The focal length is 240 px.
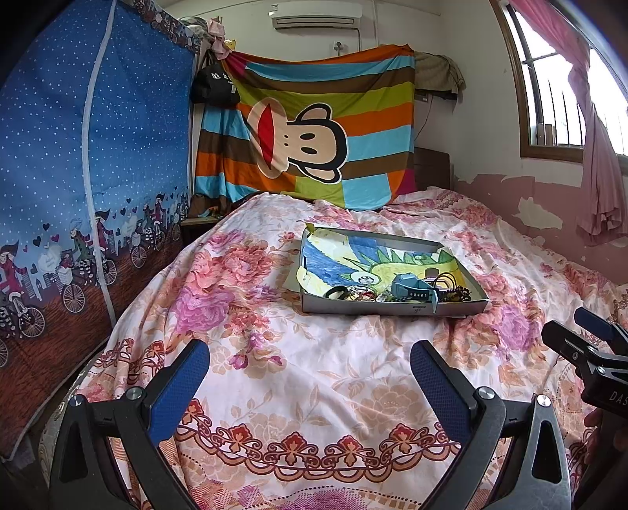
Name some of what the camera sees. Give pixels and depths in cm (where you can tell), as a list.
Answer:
- black bangle [337,292]
- shallow grey tray [392,308]: 34.8 cm
- blue fabric wardrobe [78,176]
- flowered bedspread [274,372]: 23.4 cm
- striped monkey blanket [306,129]: 147.7 cm
- pink curtain [596,137]

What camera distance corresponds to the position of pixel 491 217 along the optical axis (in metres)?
1.040

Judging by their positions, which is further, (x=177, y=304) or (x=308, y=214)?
(x=308, y=214)

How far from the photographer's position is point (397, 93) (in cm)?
136.8

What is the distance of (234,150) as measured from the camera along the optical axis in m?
1.301

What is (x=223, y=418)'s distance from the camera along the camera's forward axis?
0.606 feet

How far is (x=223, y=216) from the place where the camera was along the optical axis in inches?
46.69

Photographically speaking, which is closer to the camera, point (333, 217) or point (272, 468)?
point (272, 468)

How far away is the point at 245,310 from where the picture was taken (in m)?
0.317

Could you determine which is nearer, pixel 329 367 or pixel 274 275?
pixel 329 367

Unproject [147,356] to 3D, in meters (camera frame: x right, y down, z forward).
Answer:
(-0.164, 0.083, 0.193)

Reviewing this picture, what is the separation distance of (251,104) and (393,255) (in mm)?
1493

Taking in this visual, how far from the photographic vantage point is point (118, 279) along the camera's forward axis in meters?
0.689

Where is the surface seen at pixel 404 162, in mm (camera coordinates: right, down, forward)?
(620, -726, 1377)

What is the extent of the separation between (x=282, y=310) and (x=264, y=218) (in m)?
0.375

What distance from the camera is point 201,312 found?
1.085 feet

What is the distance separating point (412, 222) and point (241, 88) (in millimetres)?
1405

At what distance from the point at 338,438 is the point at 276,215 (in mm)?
587
